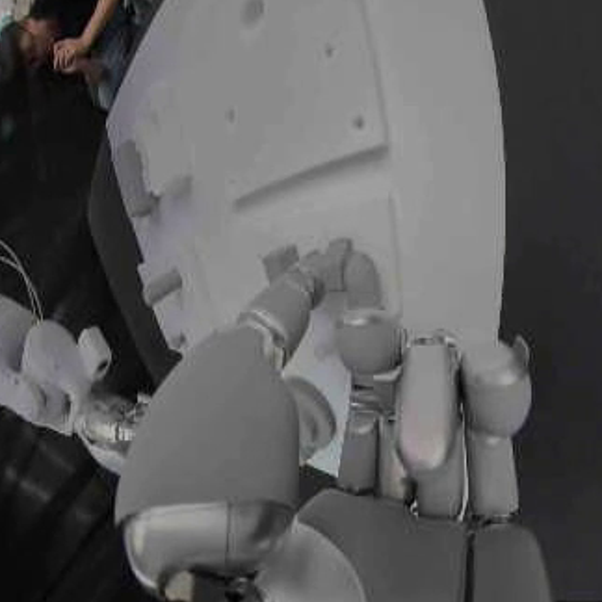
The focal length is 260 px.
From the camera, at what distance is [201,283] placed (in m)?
0.233

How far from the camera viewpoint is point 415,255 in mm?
122

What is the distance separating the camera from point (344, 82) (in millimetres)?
106

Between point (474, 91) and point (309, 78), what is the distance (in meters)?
0.079

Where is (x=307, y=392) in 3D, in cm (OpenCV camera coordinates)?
(0.4, 5.8, 19.4)

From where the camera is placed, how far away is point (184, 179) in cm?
20.1

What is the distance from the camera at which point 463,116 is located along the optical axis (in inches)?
3.44

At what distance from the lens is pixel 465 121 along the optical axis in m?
0.088

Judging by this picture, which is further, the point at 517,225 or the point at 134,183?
the point at 134,183

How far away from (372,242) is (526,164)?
0.269 ft

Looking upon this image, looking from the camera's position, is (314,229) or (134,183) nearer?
(314,229)

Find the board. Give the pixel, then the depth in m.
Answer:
(385,67), 0.099 m

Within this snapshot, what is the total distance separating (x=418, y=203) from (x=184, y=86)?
0.602ft

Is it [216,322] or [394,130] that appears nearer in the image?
[394,130]

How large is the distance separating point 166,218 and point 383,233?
227mm

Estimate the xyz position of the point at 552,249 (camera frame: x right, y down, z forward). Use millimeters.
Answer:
(117, -25, 81)

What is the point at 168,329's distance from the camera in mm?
309

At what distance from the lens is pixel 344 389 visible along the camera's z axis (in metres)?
0.181
